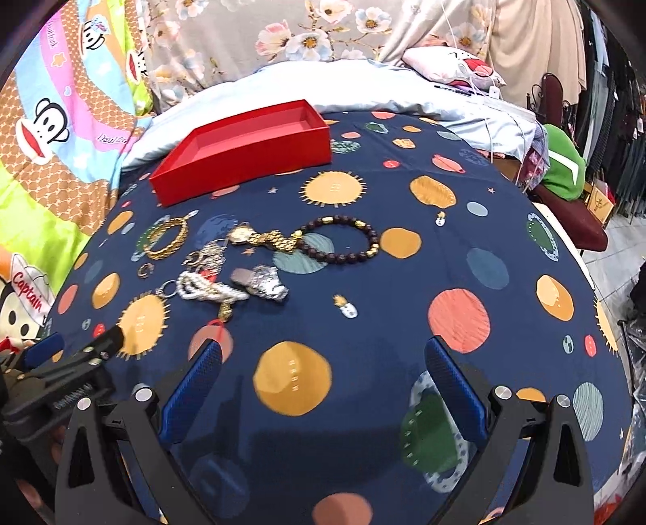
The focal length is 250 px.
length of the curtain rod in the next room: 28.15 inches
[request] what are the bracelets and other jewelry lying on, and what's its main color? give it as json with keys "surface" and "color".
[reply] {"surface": "patterned fabric", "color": "navy blue"}
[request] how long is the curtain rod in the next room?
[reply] the curtain rod in the next room is 28.15 inches long.
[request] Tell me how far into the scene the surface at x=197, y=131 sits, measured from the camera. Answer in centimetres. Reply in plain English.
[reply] I'd estimate 40.9 cm.
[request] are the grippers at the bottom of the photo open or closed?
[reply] the grippers look open.
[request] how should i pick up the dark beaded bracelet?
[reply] gently pinch one side and lift
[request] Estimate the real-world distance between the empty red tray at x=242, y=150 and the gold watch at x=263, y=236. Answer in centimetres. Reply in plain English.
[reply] Around 12.7 cm, point to point.
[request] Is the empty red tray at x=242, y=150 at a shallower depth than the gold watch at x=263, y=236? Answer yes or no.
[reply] no
